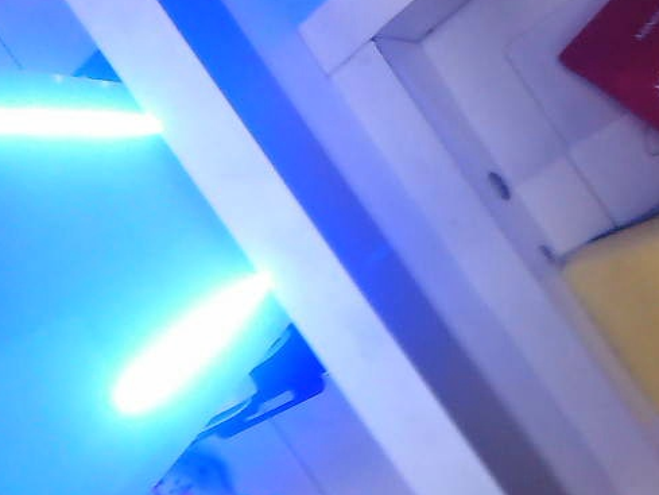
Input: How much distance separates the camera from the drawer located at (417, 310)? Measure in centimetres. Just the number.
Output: 15.8
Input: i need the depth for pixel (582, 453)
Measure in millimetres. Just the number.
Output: 192
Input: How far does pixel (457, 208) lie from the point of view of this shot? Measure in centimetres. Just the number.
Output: 20.1
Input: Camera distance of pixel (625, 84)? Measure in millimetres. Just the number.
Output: 222
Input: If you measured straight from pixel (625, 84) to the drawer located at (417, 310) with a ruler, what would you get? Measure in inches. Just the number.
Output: 5.0
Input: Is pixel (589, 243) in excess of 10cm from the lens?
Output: Yes.
